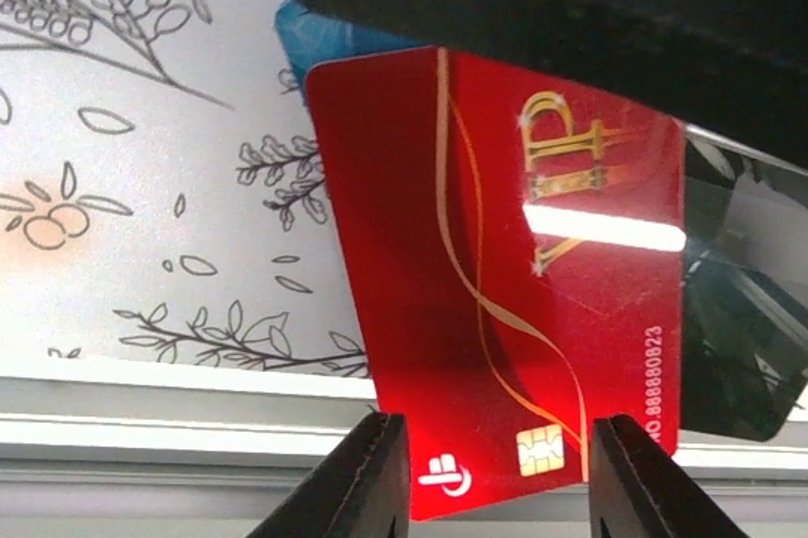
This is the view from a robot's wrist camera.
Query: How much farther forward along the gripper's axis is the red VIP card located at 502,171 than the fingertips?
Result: 18 mm
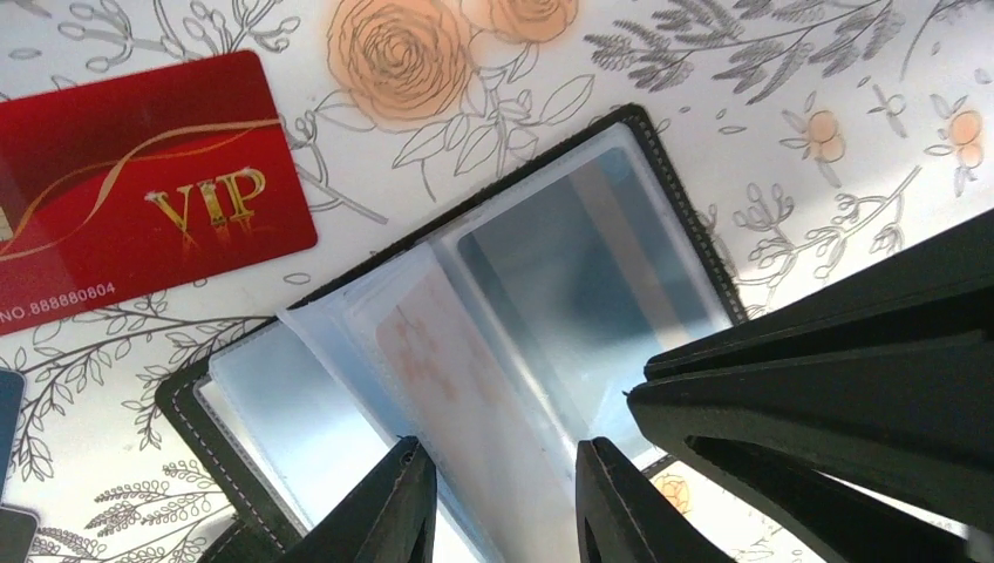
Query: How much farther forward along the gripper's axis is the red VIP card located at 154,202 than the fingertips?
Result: 54 mm
